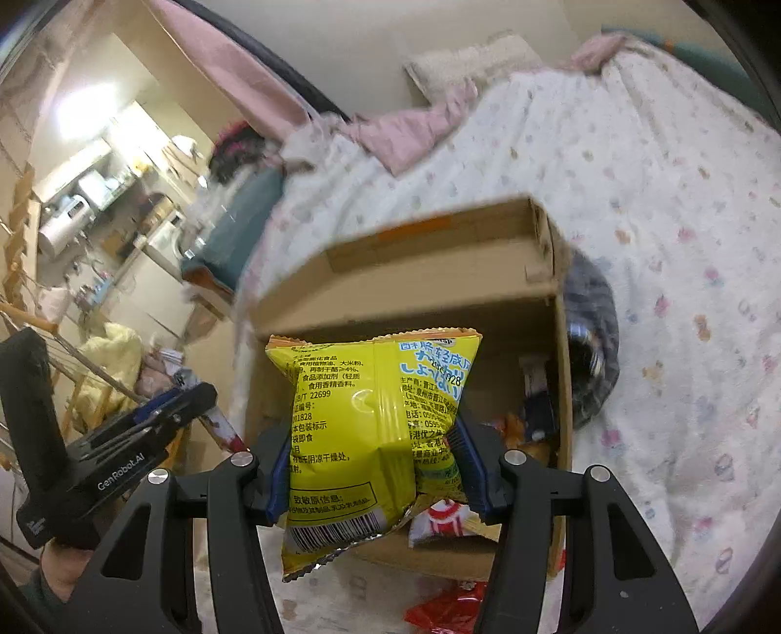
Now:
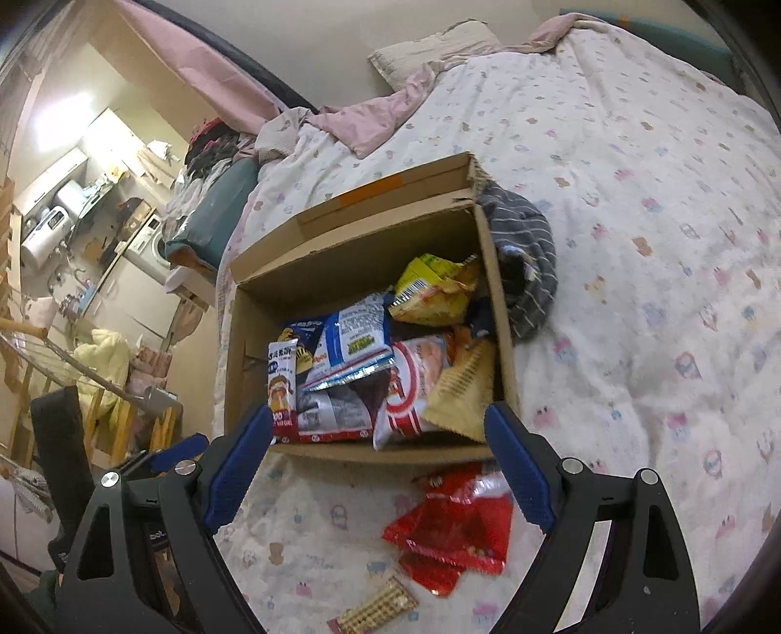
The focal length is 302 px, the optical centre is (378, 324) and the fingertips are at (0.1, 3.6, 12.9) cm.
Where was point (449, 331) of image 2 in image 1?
[501, 421]
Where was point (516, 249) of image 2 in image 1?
[582, 333]
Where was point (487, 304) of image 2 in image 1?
[547, 399]
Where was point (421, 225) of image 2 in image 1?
[487, 306]
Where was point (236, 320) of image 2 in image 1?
[253, 373]
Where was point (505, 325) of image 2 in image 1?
[569, 433]
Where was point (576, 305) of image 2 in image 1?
[631, 393]
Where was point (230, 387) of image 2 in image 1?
[246, 442]
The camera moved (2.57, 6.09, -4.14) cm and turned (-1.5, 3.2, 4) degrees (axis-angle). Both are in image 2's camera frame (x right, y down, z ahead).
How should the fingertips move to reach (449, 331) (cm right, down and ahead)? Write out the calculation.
In image 1: (501, 421)
Lens distortion: too large to triangulate
Estimated depth: about 26.9 cm
Right of the camera = (x - centre x) * depth / focal length = (449 - 378) * 26.9 / 302 = 6.3 cm
Down from the camera = (y - centre y) * depth / focal length = (331 - 324) * 26.9 / 302 = 0.6 cm
From the fingertips = (right, down, depth) - fingertips = (6.3, 0.6, 26.9) - (0.1, 3.6, 12.9) = (6.2, -3.0, 14.0) cm
Between the fingers? no
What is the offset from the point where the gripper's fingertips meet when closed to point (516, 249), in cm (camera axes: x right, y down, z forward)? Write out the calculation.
In image 1: (582, 333)
Lens distortion: too large to triangulate
Estimated depth: about 25.8 cm
Right of the camera: about 13.0 cm
Down from the camera: about -7.1 cm
From the fingertips = (right, down, depth) - fingertips = (13.0, -7.1, 25.8) - (0.1, 3.6, 12.9) = (12.9, -10.7, 12.9) cm
Between the fingers? no
